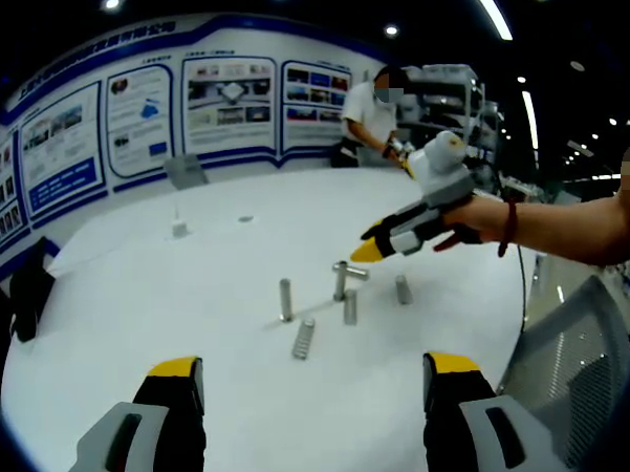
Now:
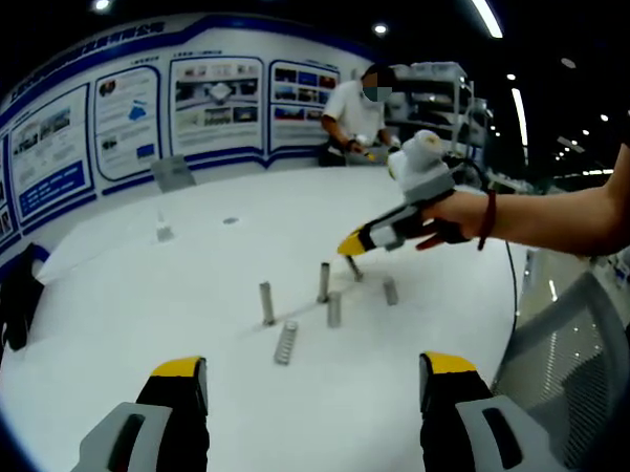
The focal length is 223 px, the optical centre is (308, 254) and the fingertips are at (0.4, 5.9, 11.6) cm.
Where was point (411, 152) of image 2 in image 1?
[433, 154]
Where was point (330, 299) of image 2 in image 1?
[347, 297]
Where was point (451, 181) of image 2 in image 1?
[471, 186]
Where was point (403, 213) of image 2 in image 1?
[423, 217]
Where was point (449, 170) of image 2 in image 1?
[469, 173]
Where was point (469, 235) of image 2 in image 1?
[486, 240]
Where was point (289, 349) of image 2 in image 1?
[307, 345]
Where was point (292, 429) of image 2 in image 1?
[308, 424]
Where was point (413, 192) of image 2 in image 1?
[434, 195]
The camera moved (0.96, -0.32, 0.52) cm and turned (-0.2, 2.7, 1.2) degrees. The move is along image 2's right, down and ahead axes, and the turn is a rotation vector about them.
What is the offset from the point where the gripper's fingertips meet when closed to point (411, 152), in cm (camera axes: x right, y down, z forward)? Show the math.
Same point in image 1: (433, 154)
Lens distortion: too large to triangulate
Depth by eye ≈ 20.1 cm
Right of the camera ≈ 10.9 cm
Down from the camera ≈ -10.8 cm
From the fingertips = (right, down, depth) - fingertips = (10.9, -10.8, 20.1) - (0.4, 5.9, 11.6) = (10.5, -16.7, 8.5) cm
Would closing now pinch that exact spot? no
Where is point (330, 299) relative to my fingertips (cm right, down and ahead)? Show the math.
Same point in image 1: (347, 297)
Lens distortion: small
With the camera's turn undone = (347, 297) rotated by (0.2, -2.7, -1.2) degrees = (337, 295)
Disparity in x = 337 - 330 = 7 px, too small to triangulate
Depth by eye ≈ 29.2 cm
Right of the camera ≈ 2.9 cm
Down from the camera ≈ 6.1 cm
From the fingertips = (right, down, depth) - fingertips = (2.9, 6.1, 29.2) - (0.4, 5.9, 11.6) = (2.5, 0.2, 17.6) cm
Would closing now pinch that exact spot? no
